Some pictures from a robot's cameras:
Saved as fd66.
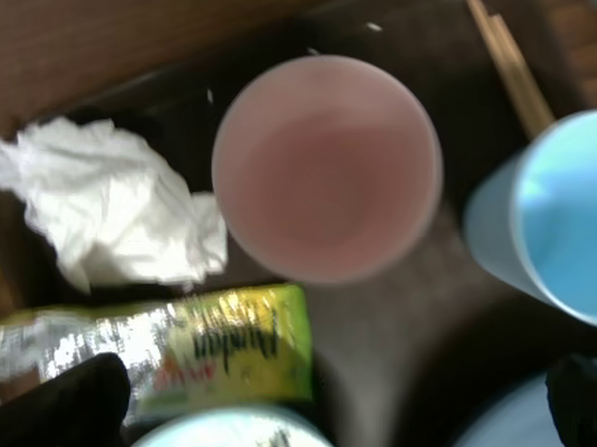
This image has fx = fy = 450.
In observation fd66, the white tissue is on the left.
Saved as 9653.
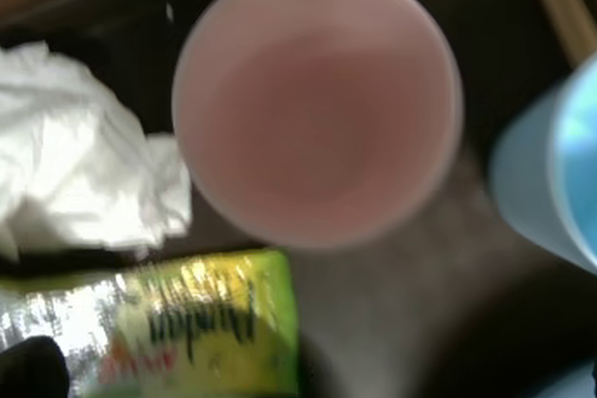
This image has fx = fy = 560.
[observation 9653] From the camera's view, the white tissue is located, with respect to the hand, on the left.
